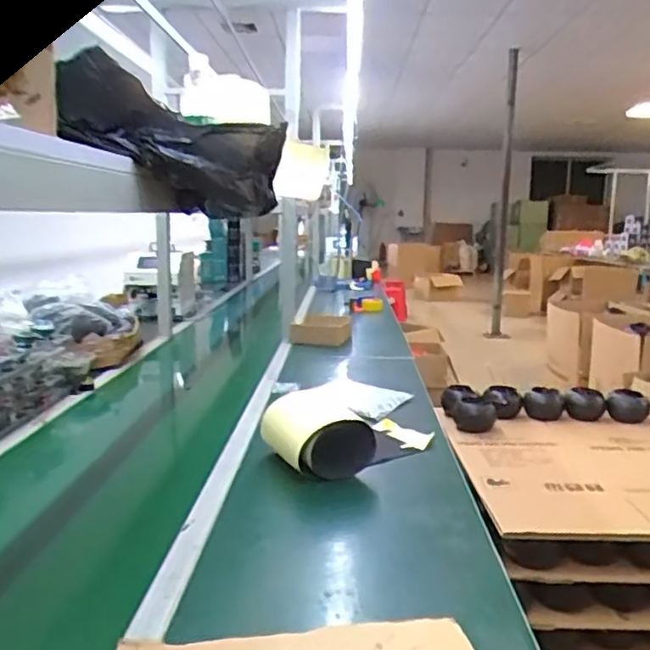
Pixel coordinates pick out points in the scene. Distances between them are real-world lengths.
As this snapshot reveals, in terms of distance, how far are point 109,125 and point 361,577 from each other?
0.601 meters

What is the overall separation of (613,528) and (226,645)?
1.039 meters

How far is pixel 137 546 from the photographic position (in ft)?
4.854

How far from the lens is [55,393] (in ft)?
4.874

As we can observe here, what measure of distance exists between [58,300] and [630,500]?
1.559 meters

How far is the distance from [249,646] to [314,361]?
129.1cm

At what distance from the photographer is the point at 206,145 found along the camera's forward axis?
0.711m

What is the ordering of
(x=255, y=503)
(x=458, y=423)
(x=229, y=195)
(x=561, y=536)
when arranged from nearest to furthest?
1. (x=229, y=195)
2. (x=255, y=503)
3. (x=561, y=536)
4. (x=458, y=423)

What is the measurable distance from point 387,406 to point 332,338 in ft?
2.206

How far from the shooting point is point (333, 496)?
1.033 metres

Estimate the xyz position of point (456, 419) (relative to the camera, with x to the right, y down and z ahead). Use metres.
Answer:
(0.407, 0.292, 1.967)

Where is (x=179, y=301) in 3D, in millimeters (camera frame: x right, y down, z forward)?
(-597, -96, 2613)

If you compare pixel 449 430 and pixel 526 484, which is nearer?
pixel 526 484

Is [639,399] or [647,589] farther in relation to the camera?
[639,399]

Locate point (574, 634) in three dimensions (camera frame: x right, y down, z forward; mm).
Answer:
(551, 682, 1406)

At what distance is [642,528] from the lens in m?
1.375

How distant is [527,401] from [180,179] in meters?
1.610

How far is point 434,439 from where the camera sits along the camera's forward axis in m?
1.242

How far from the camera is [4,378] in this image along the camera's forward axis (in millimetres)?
1280

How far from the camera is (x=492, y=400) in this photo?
197.1 cm

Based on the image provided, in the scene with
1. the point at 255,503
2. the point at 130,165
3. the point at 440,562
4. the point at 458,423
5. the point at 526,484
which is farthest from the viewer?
the point at 458,423

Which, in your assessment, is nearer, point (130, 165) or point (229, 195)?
point (130, 165)

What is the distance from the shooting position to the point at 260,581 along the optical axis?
81.2 cm
